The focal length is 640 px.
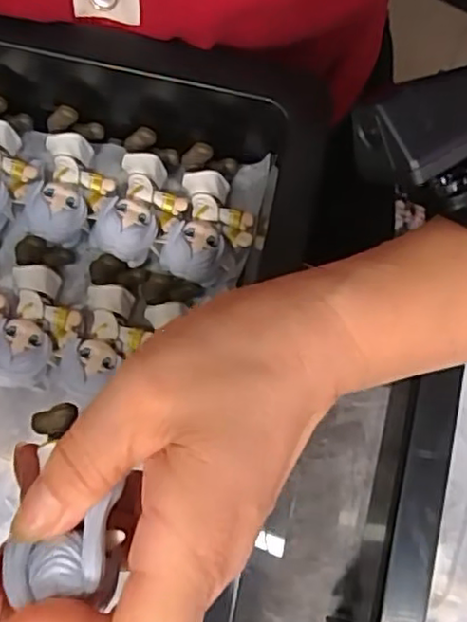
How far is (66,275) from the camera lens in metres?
0.295

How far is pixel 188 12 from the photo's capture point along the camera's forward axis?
23.7cm

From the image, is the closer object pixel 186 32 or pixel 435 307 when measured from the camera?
pixel 435 307

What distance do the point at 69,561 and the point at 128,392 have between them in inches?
1.95

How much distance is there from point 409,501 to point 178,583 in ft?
0.352

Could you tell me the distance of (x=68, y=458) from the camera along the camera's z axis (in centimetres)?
17.6

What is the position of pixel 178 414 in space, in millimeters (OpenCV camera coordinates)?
(-14, 27, 166)

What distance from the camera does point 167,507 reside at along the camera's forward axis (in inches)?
6.21

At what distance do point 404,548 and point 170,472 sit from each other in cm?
10.8

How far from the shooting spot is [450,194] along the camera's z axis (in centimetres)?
20.6

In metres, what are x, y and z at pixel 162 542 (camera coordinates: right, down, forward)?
(-0.017, 0.055, 0.155)

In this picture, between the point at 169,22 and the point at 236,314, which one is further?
the point at 169,22

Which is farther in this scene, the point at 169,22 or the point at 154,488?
the point at 169,22

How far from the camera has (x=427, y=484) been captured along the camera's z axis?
0.233 metres

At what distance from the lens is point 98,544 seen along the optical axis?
17.5 cm

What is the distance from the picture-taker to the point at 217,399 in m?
0.167

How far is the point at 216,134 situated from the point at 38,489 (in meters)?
0.190

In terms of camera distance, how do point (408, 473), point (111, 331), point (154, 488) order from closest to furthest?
point (154, 488) < point (408, 473) < point (111, 331)

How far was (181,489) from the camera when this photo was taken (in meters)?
0.159

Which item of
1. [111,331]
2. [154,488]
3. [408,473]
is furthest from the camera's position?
[111,331]

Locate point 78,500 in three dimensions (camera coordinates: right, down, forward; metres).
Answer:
(-0.043, 0.052, 0.177)

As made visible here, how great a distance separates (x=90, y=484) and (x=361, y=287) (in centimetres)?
9.4

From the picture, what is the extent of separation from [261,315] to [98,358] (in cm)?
11.1
